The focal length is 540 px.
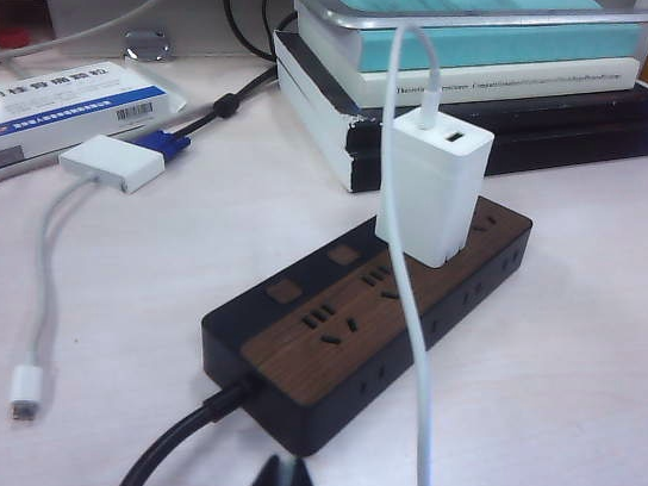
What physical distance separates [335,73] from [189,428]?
0.308 metres

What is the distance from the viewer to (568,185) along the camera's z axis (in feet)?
1.352

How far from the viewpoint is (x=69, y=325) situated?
28.0cm

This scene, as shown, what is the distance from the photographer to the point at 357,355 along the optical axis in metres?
0.229

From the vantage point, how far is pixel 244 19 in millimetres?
572

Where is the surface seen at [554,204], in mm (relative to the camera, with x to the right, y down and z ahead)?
(168, -28, 391)

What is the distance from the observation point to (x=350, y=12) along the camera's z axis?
1.269ft

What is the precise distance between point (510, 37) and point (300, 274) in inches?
10.27

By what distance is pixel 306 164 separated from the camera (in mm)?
425

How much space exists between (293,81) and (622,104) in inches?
10.85

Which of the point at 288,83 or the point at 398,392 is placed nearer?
the point at 398,392

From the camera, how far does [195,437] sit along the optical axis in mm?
230

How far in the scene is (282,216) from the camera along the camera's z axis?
0.367 meters

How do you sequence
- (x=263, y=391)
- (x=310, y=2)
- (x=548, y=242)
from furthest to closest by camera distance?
(x=310, y=2) → (x=548, y=242) → (x=263, y=391)

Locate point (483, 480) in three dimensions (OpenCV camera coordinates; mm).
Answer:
(65, 97, 220)

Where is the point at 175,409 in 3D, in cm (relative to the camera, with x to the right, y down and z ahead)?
(-6.6, 7.4, 24.2)

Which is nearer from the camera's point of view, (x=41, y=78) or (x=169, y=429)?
(x=169, y=429)

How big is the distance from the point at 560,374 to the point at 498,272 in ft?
0.210

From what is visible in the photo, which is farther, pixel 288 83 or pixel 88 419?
pixel 288 83

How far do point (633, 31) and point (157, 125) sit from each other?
39.4 centimetres

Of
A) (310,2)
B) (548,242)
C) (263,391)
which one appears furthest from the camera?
(310,2)

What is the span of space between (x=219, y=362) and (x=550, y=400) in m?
0.155

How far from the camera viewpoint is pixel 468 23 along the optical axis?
390 mm
